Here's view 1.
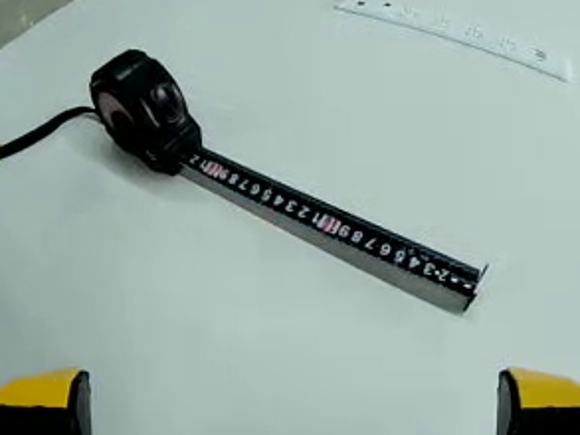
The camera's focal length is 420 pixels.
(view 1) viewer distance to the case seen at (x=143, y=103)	27.1 cm.
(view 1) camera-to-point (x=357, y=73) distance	38.1 cm.
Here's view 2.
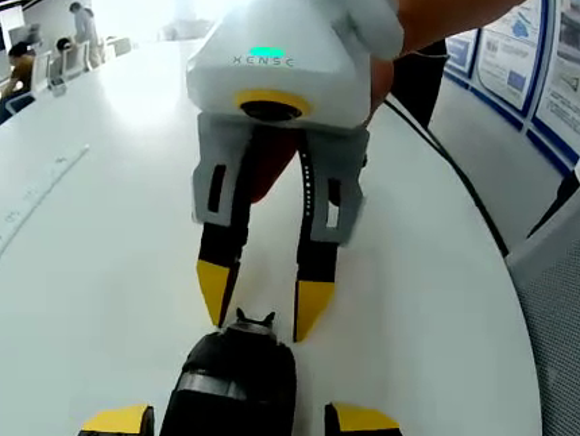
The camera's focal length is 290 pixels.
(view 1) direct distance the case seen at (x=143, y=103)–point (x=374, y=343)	21.7 cm.
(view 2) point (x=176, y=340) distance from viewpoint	16.6 cm.
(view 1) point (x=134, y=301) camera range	25.5 cm.
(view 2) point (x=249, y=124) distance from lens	14.5 cm.
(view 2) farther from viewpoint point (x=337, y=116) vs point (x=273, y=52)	Point (x=337, y=116).
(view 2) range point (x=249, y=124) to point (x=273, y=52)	6.8 cm.
